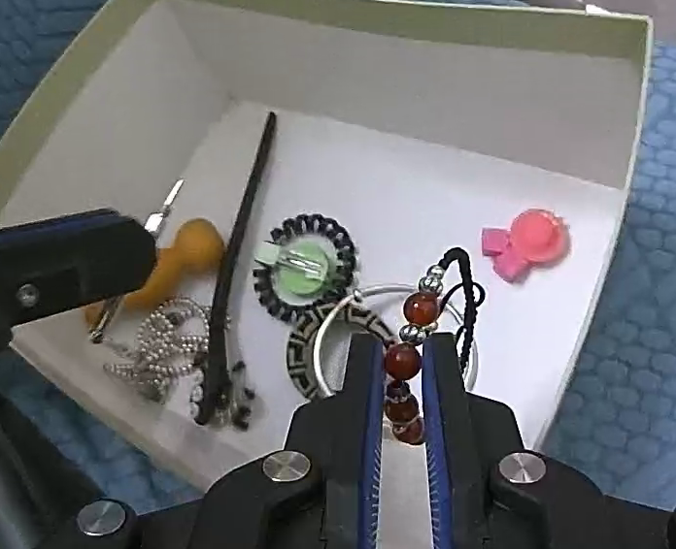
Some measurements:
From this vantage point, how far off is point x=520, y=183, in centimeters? That's 26.5 cm.
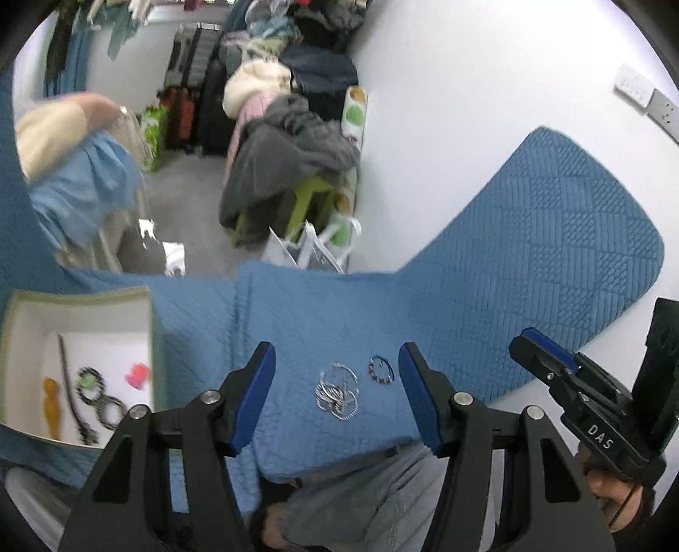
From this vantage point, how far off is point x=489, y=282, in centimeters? That's 41.3 cm.
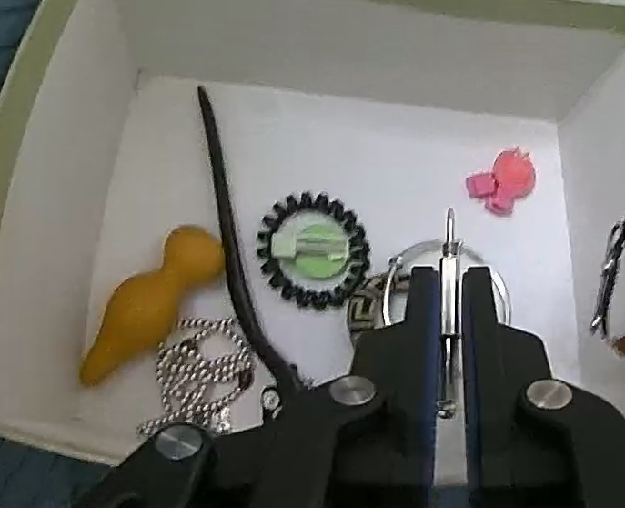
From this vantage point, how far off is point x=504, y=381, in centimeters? That's 8.3 cm.
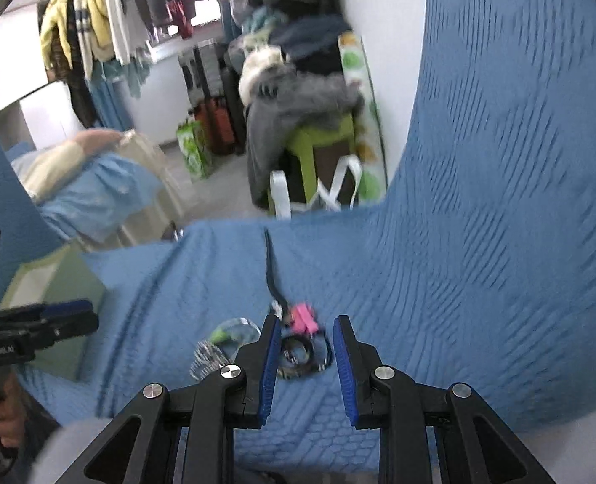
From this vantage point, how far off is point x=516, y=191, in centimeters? That's 11.9 cm.
